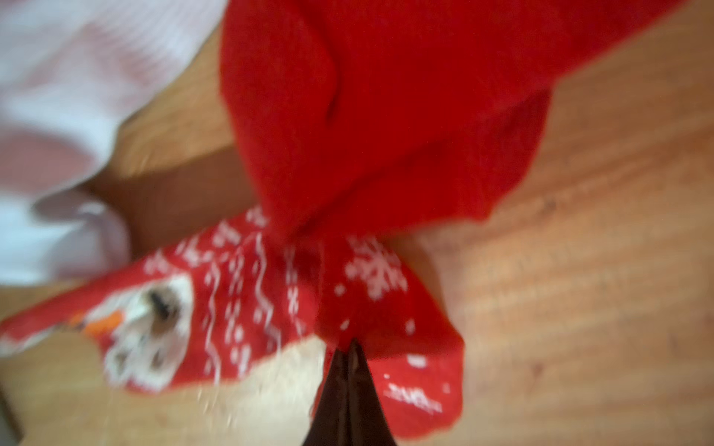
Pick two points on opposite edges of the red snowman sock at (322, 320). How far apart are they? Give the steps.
Actual size ≈ 16.9 cm
Edges: (91, 281), (464, 345)
Size in pixels = √((464 − 91)² + (345 − 281)²) = 378 px
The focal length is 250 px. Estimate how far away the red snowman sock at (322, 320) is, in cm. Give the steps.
Depth = focal length × actual size / size in pixels = 250 × 16.9 / 378 = 11.2 cm
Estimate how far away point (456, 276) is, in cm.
11.0
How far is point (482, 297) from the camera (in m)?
0.112
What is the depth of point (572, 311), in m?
0.109
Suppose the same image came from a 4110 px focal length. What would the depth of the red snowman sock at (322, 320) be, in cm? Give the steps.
Depth = focal length × actual size / size in pixels = 4110 × 16.9 / 378 = 183.8 cm
